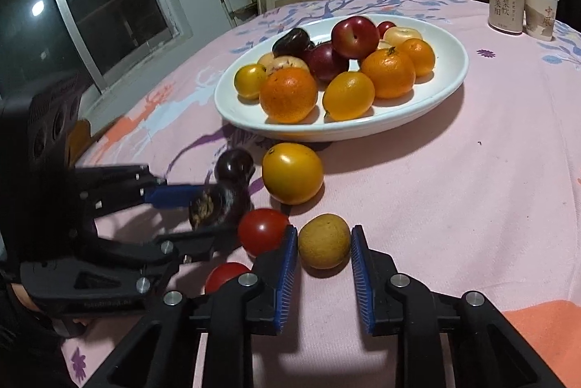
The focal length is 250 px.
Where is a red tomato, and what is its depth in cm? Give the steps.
Location: (261, 229)
Edges: (250, 255), (270, 208)
Span in the image = √((270 - 250)² + (255 - 208)²) = 51 px
Actual span ≈ 2.8 cm
Distance from the camera = focal length × actual span / span in the image = 250 × 2.8 / 51 = 13.7 cm
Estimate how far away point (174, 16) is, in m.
1.06
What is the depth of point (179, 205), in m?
0.16
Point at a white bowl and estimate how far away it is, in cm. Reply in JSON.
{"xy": [387, 114], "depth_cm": 14.4}
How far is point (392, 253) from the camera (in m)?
0.13
